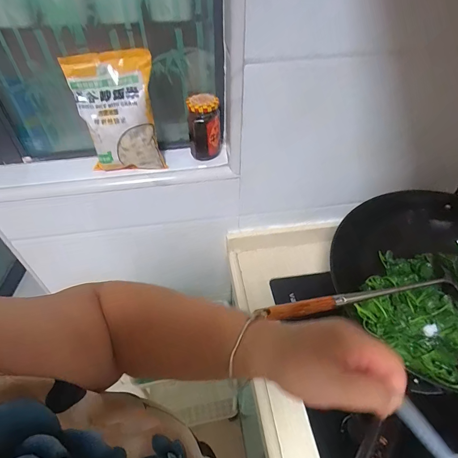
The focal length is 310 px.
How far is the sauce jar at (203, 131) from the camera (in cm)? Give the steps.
Edge pixels: (202, 93), (208, 160)
Real size ~ 13.2 cm
Apparent size = sqrt((208 - 202)**2 + (160 - 93)**2) = 67 px
Distance = focal length * real size / apparent size = 310 * 13.2 / 67 = 61.1 cm
